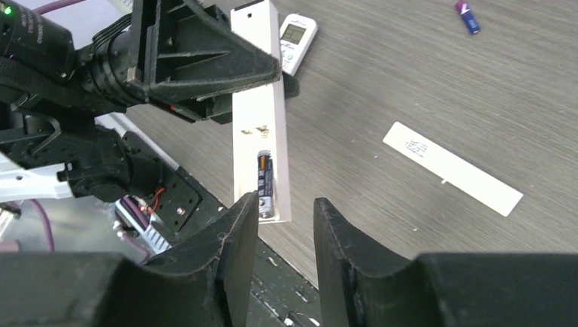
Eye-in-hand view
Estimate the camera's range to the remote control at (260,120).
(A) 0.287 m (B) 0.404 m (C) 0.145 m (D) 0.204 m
(D) 0.204 m
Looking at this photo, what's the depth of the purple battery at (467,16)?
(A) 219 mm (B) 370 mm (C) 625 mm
(B) 370 mm
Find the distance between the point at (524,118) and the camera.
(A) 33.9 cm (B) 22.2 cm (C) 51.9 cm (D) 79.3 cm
(A) 33.9 cm
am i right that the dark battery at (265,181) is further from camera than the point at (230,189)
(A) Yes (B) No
(B) No
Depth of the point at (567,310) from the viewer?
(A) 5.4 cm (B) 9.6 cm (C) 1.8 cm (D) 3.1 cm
(D) 3.1 cm
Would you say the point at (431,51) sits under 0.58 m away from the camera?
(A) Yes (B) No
(A) Yes
